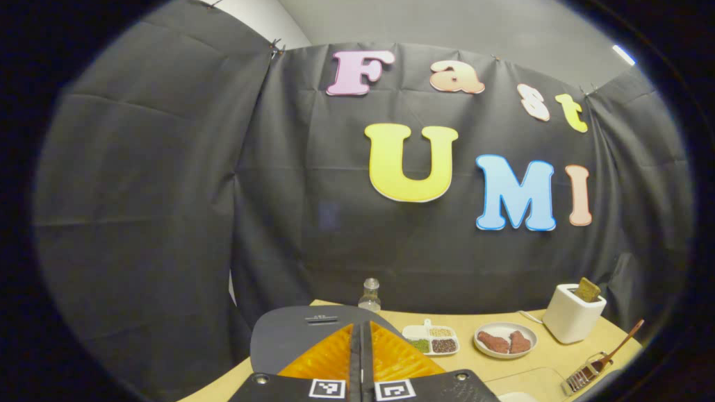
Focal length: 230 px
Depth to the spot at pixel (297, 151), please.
0.875m.
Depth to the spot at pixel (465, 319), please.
0.621m.
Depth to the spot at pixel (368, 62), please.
0.913m.
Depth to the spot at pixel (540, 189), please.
0.675m.
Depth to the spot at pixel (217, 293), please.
0.712m.
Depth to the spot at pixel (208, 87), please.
0.651m.
